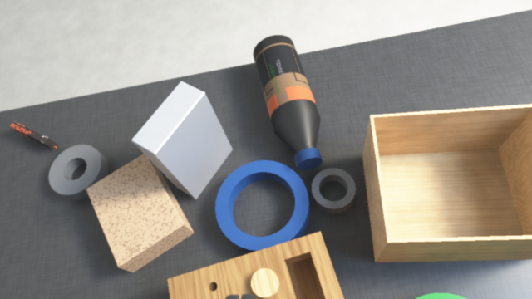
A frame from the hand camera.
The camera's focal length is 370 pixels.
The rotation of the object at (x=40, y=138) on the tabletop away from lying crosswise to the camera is 27°.
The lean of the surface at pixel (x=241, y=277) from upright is 90°.
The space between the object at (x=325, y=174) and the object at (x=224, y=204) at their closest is 0.5 centimeters.
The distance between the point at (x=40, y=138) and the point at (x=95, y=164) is 9.6 centimeters.
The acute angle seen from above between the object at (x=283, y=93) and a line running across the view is 77°.
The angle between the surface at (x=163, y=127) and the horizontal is 0°.
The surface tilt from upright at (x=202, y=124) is 0°.
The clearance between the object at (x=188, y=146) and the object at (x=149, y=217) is 0.8 centimeters.
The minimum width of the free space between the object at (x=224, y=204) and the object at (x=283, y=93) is 0.5 centimeters.
